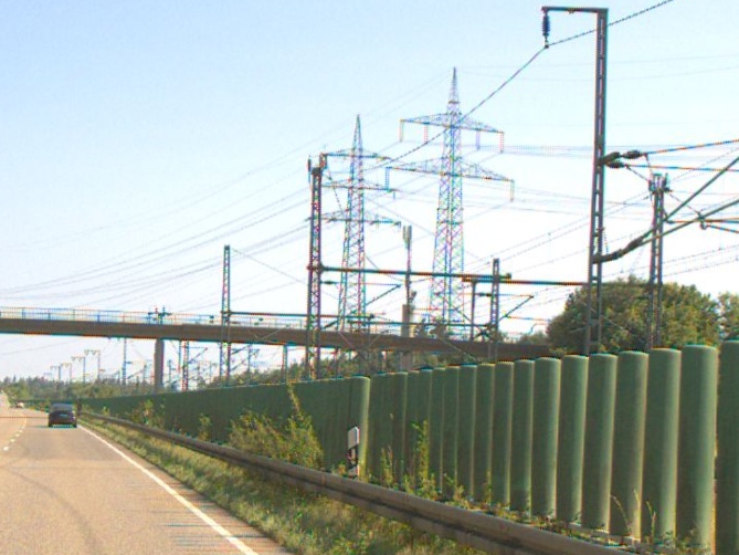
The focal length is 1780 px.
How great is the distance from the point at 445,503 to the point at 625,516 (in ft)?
13.4

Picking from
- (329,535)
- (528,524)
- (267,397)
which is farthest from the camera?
(267,397)

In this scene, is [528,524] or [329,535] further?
[329,535]

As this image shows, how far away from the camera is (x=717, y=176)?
44.6 meters

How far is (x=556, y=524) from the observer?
13.9 meters

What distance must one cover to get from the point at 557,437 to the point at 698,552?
13.2ft

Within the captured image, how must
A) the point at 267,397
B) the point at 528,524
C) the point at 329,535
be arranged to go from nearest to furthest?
the point at 528,524
the point at 329,535
the point at 267,397

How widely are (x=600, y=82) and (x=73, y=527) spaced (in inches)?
1010

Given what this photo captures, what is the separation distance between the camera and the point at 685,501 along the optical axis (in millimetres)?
11193

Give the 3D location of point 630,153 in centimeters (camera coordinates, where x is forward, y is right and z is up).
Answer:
(4437, 615, 279)

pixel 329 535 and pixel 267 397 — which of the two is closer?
pixel 329 535

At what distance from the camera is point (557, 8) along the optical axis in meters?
44.8

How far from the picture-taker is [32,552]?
60.3ft

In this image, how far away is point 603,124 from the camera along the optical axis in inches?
1770

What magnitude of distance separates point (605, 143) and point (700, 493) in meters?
34.2

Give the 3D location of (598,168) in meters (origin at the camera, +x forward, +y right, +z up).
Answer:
(44.89, 5.48, 2.49)

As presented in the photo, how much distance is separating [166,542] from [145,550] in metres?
1.00

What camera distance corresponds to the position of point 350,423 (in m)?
23.6

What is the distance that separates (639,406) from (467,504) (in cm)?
448

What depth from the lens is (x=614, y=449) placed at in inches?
513

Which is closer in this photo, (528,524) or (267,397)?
(528,524)

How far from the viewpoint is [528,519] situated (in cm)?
1477

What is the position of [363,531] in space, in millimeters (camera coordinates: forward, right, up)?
(19707, -50, -2657)
